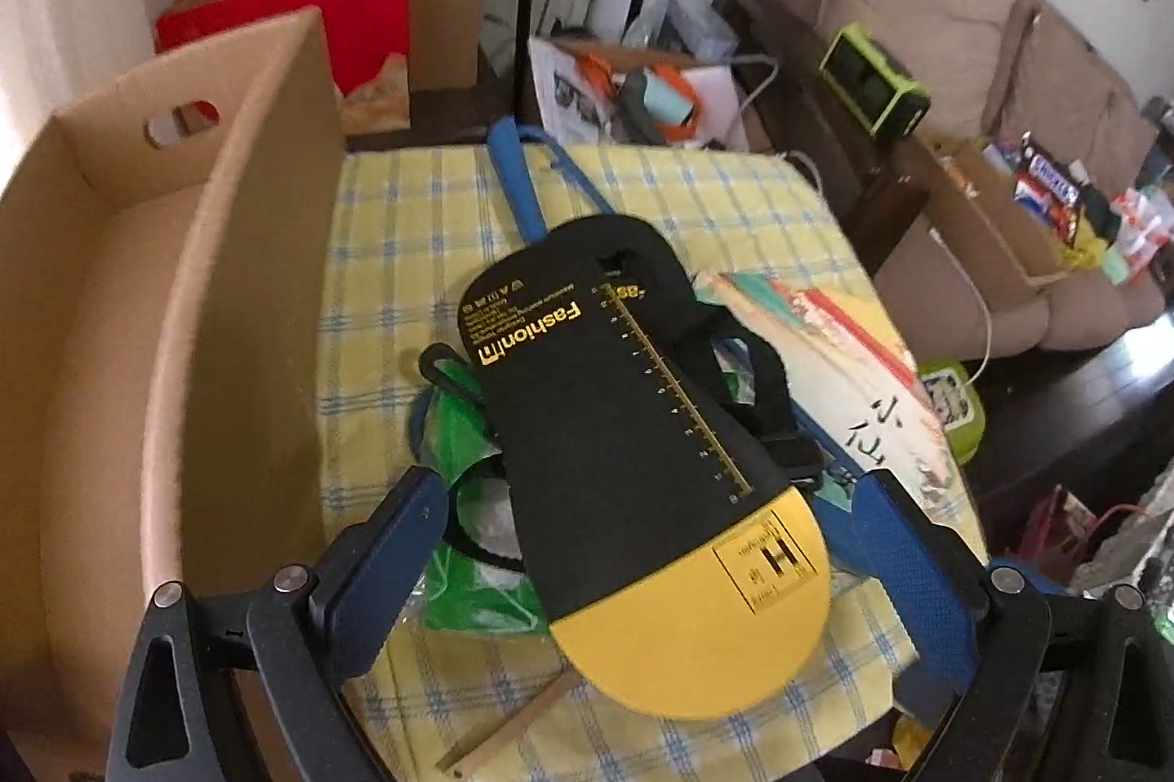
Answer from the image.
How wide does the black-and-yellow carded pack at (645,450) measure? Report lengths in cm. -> 8.8 cm
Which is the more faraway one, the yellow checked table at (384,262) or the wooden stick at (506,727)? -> The yellow checked table is the farther one.
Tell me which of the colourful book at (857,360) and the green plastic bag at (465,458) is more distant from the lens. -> The colourful book is deeper.
